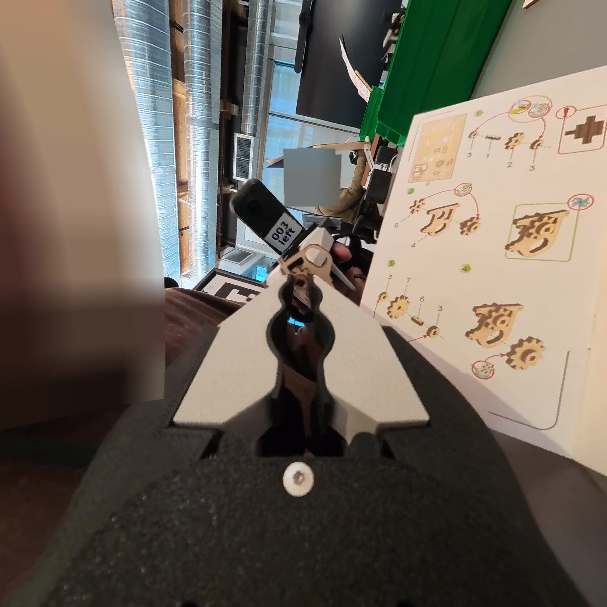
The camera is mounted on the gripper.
1. Is the spot at pixel (512, 87) at less than 87 mm from the camera? (Y/N)
N
2. Check which of the spot at pixel (75, 468) and the spot at pixel (349, 567) is farther from the camera. Reply in plain English.
The spot at pixel (75, 468) is farther.
3. Compute the depth of the spot at pixel (380, 299) in camera coordinates. I need it in millimetres. Reply in plain English.
140 mm from the camera.
4. What's the depth to the spot at pixel (272, 55)? I need it in millimetres. Reply in plain English.
The depth is 4220 mm.
5. distance from camera to the spot at pixel (174, 28)? I need it in millimetres. Reply in plain English.
Depth: 2992 mm.
6. So how far away from us is the spot at pixel (53, 488) in this picture? I need it in millimetres. Reply in plain English.
180 mm, roughly.
7. how far away is the spot at pixel (512, 87) from the spot at pixel (349, 567)
I need it in millimetres. Reply in plain English.
My estimate is 325 mm.
